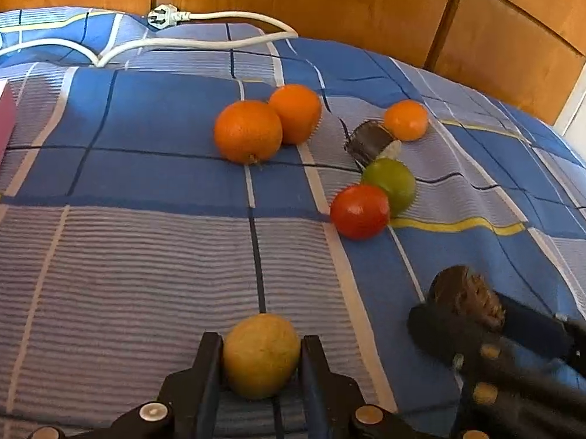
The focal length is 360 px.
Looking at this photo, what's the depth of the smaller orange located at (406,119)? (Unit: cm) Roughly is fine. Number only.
25
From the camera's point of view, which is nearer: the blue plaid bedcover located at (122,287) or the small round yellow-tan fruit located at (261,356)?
small round yellow-tan fruit
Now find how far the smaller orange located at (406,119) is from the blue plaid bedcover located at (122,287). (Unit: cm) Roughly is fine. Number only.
24
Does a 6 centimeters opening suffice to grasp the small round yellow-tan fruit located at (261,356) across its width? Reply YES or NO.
YES
